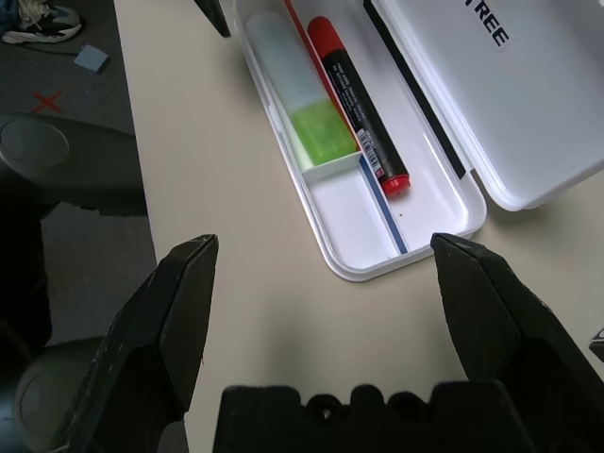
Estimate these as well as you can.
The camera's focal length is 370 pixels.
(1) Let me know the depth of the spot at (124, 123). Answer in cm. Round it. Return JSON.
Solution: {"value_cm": 109}
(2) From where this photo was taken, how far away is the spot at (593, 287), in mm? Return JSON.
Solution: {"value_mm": 185}
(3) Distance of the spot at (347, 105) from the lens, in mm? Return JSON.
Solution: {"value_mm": 209}
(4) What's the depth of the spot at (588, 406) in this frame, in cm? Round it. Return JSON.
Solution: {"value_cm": 6}
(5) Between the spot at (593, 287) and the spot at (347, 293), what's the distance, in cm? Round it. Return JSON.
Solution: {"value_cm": 12}
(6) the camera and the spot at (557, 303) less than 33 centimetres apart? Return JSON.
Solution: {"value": true}
